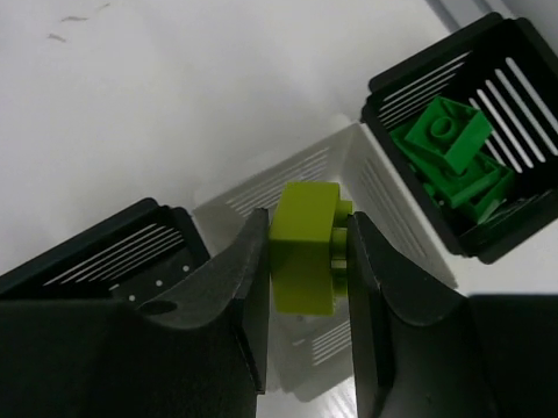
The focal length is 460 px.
**Question:** What is the depth gap between the gripper fingertips and the white container @ (398, 221), along the approach direction only?
**Answer:** 3.0 cm

**Question:** Looking at the gripper, is the white container @ (398, 221) off to its left or its right?
**Answer:** Right

